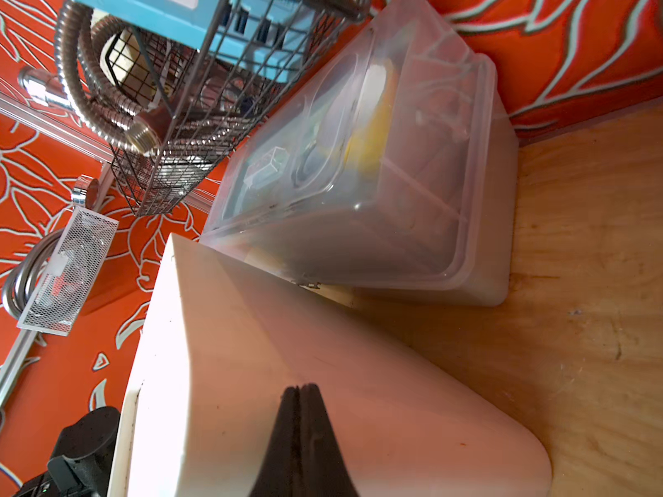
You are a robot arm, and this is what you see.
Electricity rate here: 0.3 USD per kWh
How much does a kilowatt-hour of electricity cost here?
0.3 USD per kWh
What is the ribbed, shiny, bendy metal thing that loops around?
It is a flexible metal hose.
From the viewpoint of this shot, is the point at [376, 468] under 0.27 meters away? Write 1 for yes and 0 for no.
1
How far is the grey lidded bin at [407, 194] from where the picture was taken in m?
0.200
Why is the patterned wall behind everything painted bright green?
The patterned wall is actually red-orange, not green.
Find the distance between the point at [376, 468] and the point at [488, 80]. Answer in m.
0.307
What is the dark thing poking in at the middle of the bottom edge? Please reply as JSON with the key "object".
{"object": "gripper finger"}
